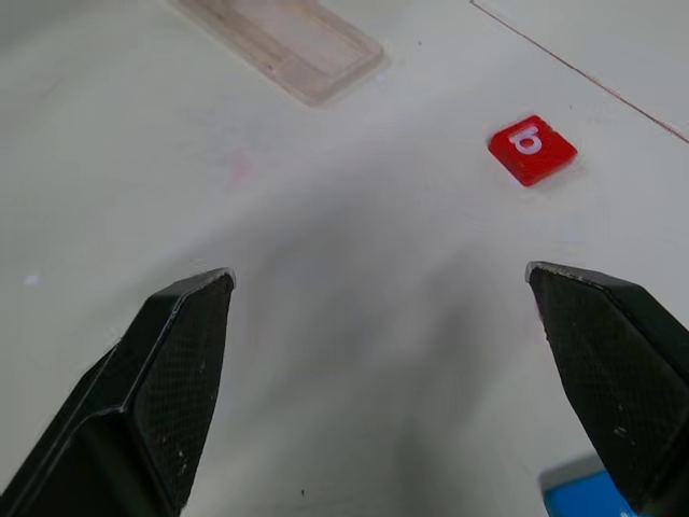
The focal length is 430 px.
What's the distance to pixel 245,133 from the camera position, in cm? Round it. 21 centimetres
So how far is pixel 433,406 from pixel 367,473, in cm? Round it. 3 centimetres
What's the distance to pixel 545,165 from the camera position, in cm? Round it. 20 centimetres
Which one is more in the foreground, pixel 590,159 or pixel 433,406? pixel 433,406
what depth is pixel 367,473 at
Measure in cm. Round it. 14 centimetres
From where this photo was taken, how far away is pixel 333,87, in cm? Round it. 23 centimetres
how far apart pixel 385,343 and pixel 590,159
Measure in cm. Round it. 15 centimetres
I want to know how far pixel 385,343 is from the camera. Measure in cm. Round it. 16 centimetres
